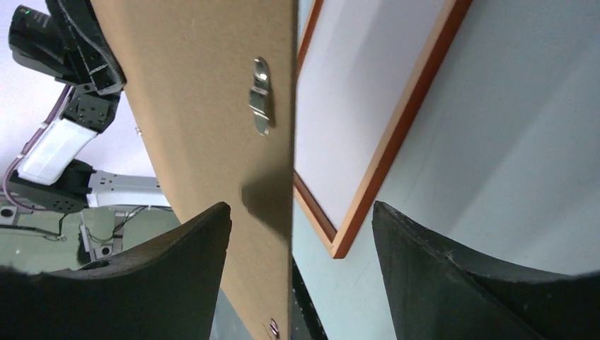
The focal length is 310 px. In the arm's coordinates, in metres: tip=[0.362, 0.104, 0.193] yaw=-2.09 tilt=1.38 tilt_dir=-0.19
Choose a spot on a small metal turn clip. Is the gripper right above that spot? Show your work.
Small metal turn clip: at (262, 95)
Spot straight below the gripper: (301, 206)
Offset right in the image ≈ 0.051 m (measured parallel to the ground, though from here the point appears left of the landing spot)
Offset up in the image ≈ 0.021 m
Image right, in the arm's axes = (cos(yaw), sin(yaw)) = (cos(-2.09), sin(-2.09)) = (-0.496, -0.868)
Image up, in the arm's axes = (-sin(yaw), cos(yaw)) = (0.868, -0.496)
Move = offset right × image right + offset up × image up = 0.051 × (-0.496, -0.868) + 0.021 × (0.868, -0.496) = (-0.007, -0.055) m
New position = tip + move = (0.362, 0.104) + (-0.007, -0.055) = (0.355, 0.049) m
Distance to move = √((-0.007)² + (-0.055)²) = 0.055 m
Lined up (within 0.02 m)? 0.055 ≥ 0.02, so no
